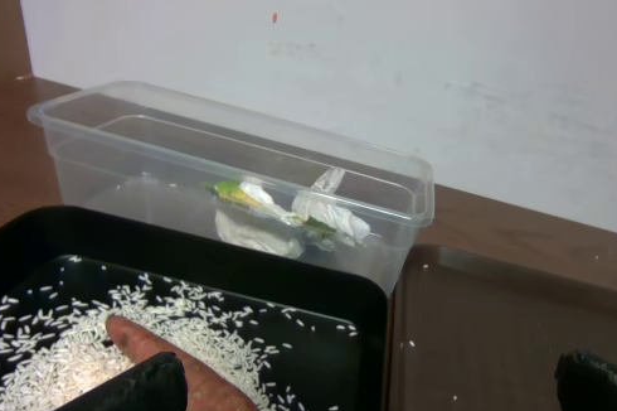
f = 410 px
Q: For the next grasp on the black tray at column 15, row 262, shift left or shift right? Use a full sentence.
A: To grasp the black tray at column 15, row 262, the jaws have to slide left.
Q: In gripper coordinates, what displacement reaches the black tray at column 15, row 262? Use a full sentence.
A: The TCP reaches the black tray at column 15, row 262 after a tool-frame translation of 248mm left, 75mm down and 172mm forward.
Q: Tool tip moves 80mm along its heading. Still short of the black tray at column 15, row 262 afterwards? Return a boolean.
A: true
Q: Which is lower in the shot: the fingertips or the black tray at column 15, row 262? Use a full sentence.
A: In the shot, the fingertips appear lower than the black tray at column 15, row 262.
